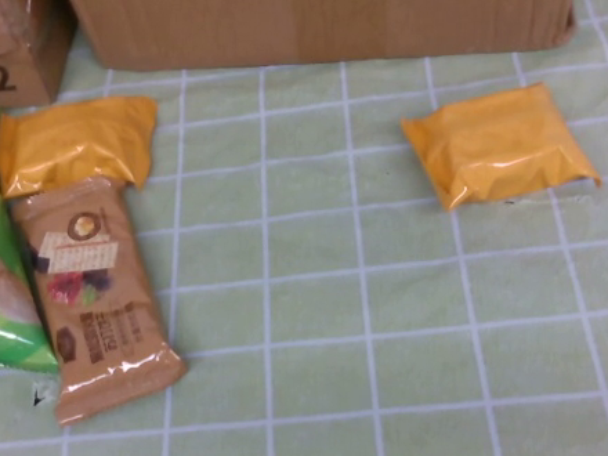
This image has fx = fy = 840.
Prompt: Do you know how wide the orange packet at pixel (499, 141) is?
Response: roughly 0.073 m

